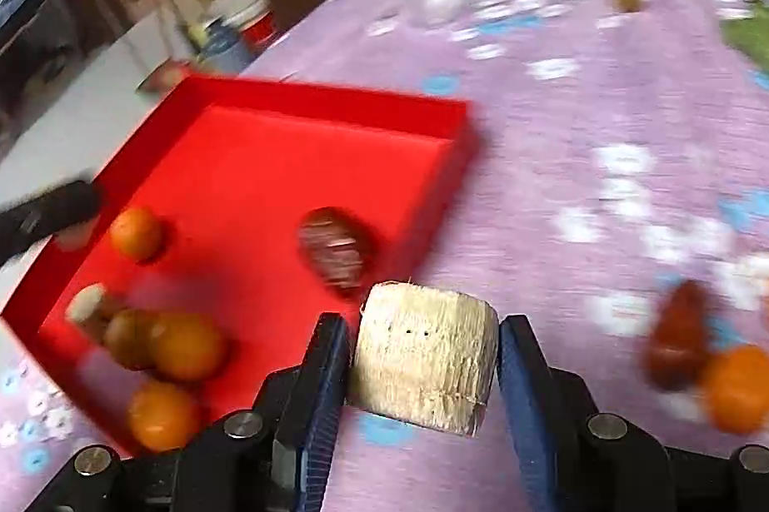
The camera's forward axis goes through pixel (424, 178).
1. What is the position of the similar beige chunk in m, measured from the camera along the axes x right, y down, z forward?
(0.002, 0.036, 0.107)
